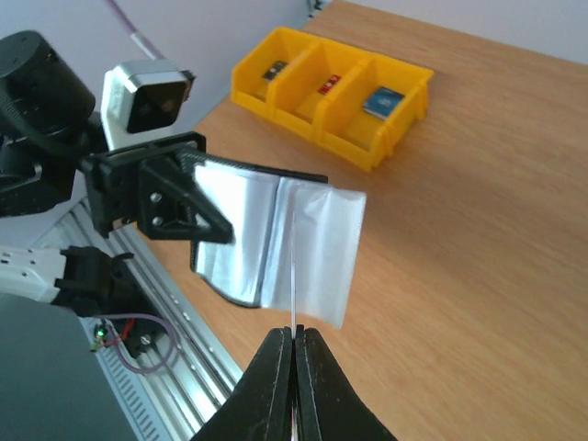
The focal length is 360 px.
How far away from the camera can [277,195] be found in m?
0.238

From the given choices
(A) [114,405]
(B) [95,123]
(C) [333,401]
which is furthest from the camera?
(A) [114,405]

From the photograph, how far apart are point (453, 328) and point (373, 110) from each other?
38.3cm

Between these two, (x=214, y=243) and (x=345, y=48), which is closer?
(x=214, y=243)

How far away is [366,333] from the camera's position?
47.8cm

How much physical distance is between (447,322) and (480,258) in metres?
0.097

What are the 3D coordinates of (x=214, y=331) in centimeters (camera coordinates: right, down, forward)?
(-11.7, 17.3, 55.0)

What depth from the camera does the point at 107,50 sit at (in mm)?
671

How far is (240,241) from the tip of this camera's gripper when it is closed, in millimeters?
159

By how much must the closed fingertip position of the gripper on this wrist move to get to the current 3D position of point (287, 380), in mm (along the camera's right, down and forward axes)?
(-1, -4, -29)

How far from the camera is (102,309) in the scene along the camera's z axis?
21.31 inches

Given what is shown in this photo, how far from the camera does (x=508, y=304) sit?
439 mm

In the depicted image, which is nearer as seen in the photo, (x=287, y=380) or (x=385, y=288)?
(x=287, y=380)

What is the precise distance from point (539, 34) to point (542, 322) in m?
0.462

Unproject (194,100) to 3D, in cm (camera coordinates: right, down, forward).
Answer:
(-22.6, -27.3, 83.9)

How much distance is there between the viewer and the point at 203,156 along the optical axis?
10.08 inches

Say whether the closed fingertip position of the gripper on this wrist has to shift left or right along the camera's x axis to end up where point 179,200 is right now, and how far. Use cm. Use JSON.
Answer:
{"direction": "left", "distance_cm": 8.0}

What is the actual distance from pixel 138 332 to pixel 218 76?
590 mm

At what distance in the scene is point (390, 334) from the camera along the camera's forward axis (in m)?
0.467

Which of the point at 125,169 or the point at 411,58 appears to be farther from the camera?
the point at 411,58

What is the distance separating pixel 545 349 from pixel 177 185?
43.4 cm

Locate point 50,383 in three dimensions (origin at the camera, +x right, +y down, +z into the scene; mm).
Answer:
(-400, 276, 595)

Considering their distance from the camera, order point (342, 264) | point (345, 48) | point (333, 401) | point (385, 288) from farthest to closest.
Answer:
point (345, 48) → point (385, 288) → point (342, 264) → point (333, 401)

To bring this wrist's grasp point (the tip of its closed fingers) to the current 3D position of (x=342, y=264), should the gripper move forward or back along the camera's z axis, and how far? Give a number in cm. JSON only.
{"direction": "forward", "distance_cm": 14.8}

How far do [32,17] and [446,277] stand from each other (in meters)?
0.749

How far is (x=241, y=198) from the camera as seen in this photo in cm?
24.2

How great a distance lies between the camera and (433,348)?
1.452 ft
